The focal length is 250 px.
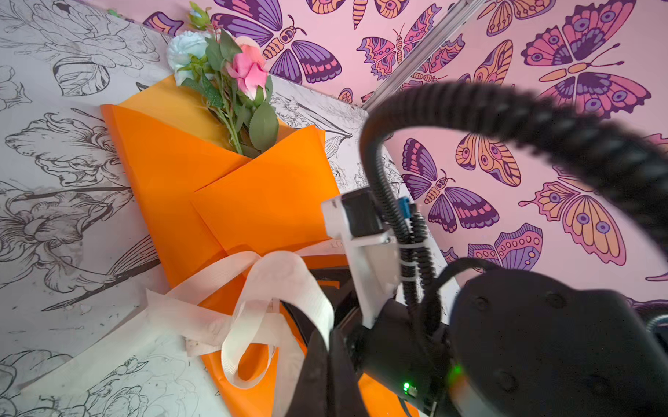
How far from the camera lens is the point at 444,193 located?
0.730m

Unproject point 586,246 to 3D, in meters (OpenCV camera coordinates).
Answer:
(0.537, 0.075, 0.547)

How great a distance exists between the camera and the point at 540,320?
4.15 inches

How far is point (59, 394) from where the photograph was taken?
17.0 centimetres

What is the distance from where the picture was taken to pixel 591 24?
20.33 inches

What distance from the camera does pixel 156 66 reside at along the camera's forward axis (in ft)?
1.150

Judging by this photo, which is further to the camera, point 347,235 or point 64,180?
point 64,180

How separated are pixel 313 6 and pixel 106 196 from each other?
492 mm

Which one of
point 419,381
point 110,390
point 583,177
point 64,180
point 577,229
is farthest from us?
point 577,229

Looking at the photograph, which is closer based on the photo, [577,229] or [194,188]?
[194,188]

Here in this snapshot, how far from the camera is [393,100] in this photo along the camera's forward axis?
73 mm

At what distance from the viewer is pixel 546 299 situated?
0.110m

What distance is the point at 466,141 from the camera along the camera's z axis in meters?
0.683

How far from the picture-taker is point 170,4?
38.8 cm

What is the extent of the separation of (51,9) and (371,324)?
1.628 feet

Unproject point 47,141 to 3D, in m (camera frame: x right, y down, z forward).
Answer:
(-0.277, -0.061, 0.227)

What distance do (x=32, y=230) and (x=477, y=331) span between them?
32.4 centimetres

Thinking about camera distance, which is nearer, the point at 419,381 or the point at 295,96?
the point at 419,381

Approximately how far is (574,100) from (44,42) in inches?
34.95

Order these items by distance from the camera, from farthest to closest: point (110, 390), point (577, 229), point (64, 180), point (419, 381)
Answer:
point (577, 229)
point (64, 180)
point (110, 390)
point (419, 381)

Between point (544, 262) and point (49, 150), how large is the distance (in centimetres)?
86.3

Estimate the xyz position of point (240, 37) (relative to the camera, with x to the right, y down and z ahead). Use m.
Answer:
(-0.136, -0.232, 0.349)

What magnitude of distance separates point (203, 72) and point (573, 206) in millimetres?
765
